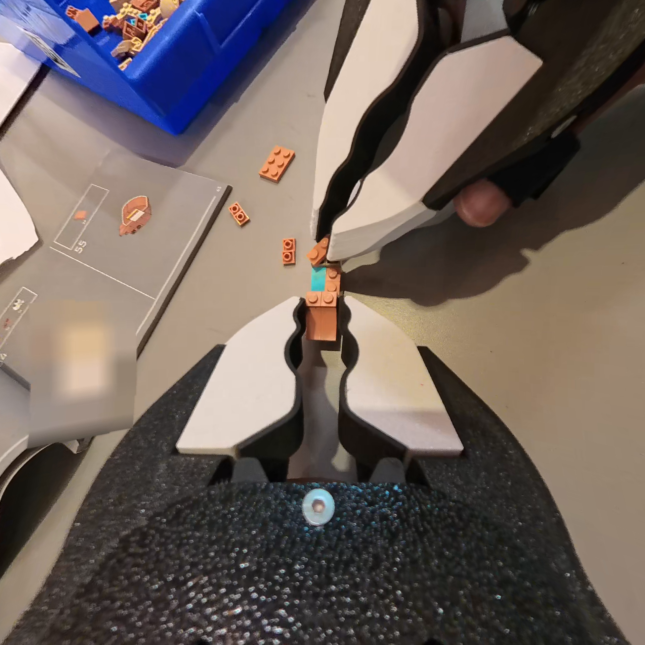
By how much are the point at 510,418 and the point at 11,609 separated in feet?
0.949

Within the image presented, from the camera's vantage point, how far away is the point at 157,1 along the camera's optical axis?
0.255 metres

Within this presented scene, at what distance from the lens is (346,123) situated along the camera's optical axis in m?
0.107

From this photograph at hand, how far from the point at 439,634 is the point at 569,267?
16.5 centimetres

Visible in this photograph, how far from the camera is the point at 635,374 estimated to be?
0.121 metres

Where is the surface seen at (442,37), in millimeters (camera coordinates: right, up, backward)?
(41, 97, -92)

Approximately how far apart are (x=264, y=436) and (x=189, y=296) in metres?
0.143

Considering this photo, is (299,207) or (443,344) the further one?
(299,207)

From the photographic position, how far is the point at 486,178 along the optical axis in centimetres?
9.3

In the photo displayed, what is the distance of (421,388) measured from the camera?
7.8cm

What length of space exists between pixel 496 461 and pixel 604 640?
26 millimetres

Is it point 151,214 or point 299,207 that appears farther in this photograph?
point 151,214

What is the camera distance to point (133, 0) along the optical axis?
0.262 m

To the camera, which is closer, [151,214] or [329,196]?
[329,196]

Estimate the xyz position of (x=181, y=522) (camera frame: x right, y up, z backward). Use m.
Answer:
(-0.024, -0.035, -0.047)

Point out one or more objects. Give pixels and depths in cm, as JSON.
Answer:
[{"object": "teal tile", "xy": [318, 279], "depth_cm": 14.6}, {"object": "brown brick assembly", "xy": [321, 319], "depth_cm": 13.7}]

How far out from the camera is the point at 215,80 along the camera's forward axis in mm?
209

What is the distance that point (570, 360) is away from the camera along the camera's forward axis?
12.8 centimetres
